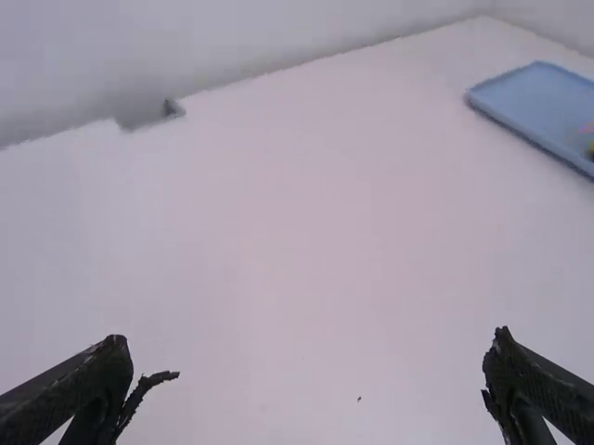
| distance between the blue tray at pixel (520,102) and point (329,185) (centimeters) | 35.9 |
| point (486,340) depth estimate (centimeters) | 25.4 |
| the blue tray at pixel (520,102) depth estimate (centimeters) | 50.9 |
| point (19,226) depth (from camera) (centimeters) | 25.6 |
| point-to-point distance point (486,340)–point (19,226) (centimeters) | 34.1 |
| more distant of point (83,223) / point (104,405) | point (83,223) |
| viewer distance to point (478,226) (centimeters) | 33.0 |
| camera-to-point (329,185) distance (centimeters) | 33.4 |
